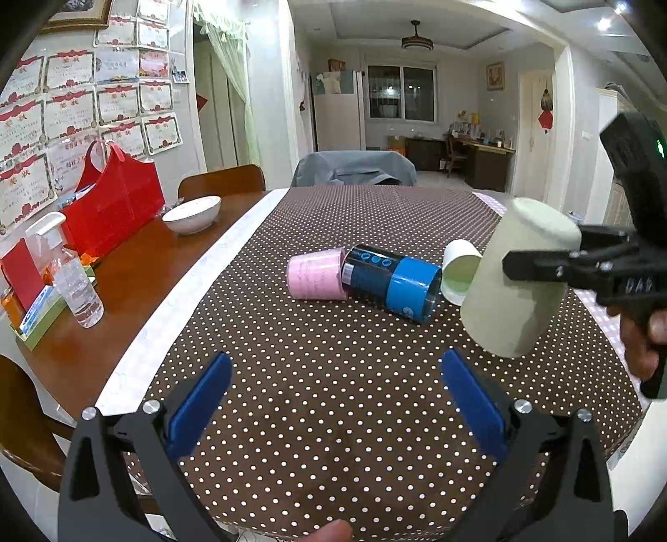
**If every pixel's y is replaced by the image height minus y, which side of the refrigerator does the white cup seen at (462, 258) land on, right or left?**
right

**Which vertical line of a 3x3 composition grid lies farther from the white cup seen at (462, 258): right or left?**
left

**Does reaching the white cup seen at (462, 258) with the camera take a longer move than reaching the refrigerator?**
no

